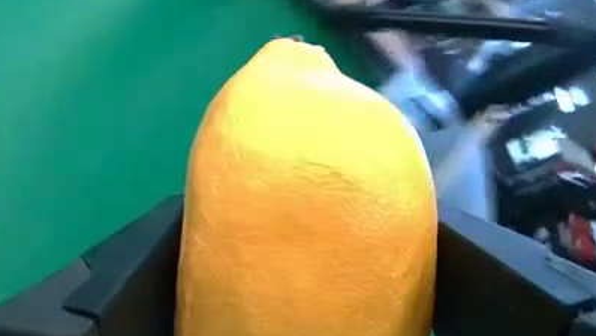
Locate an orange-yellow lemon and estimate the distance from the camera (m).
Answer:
(309, 224), 0.074 m

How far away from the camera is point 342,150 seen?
77 mm

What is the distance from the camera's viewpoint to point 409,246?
81 millimetres

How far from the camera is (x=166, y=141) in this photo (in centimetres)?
31.7

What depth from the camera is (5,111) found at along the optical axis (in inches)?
9.43

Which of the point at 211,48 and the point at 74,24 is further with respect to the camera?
the point at 211,48

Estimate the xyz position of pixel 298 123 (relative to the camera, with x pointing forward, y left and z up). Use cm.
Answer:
(7.7, 0.0, 0.7)

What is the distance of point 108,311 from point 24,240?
0.202 m

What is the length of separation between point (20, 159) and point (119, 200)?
5.9cm

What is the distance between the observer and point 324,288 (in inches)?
2.96

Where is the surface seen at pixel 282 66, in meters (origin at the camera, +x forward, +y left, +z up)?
(0.086, 0.003, 0.018)

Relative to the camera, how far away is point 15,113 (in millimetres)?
244

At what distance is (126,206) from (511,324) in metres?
0.244

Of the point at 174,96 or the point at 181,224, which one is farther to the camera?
the point at 174,96

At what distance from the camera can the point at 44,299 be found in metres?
0.060

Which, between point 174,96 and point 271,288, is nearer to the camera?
point 271,288

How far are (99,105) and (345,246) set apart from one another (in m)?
0.251

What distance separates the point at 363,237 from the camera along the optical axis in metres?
0.076
